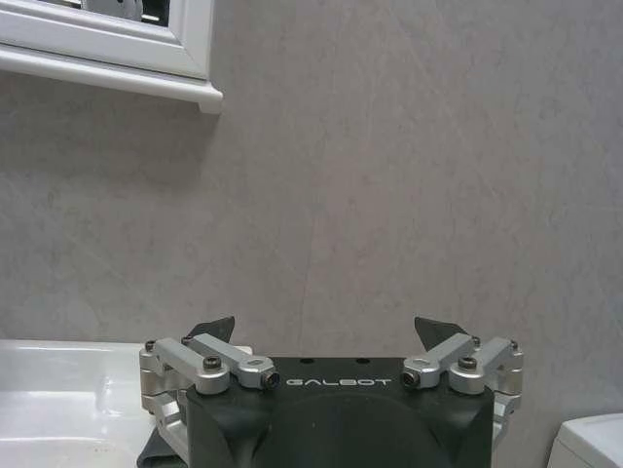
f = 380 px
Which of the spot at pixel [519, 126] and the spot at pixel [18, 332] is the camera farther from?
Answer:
spot at pixel [519, 126]
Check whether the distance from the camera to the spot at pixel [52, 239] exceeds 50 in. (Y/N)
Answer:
N
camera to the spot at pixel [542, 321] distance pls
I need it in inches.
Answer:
29.3
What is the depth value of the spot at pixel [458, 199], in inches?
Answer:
26.0
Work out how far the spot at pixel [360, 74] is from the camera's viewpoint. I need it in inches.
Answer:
23.1
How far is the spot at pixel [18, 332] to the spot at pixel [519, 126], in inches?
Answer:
34.2
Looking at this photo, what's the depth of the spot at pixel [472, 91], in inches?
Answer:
24.8
